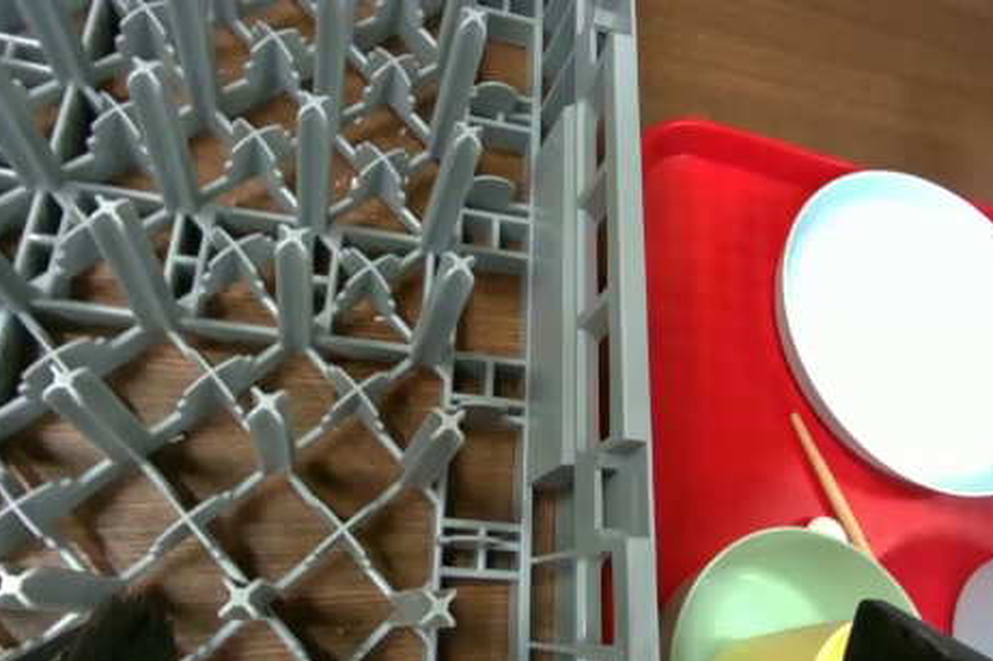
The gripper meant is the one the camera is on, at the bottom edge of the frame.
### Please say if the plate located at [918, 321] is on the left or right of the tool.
Right.

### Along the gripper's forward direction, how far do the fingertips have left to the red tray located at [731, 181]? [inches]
Around 12.9 in.

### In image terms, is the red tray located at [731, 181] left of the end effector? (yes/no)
No.

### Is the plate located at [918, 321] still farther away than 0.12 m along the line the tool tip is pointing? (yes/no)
Yes.

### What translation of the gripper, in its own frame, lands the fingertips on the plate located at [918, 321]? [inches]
9.0 in to the right / 2.5 in down / 11.6 in forward.

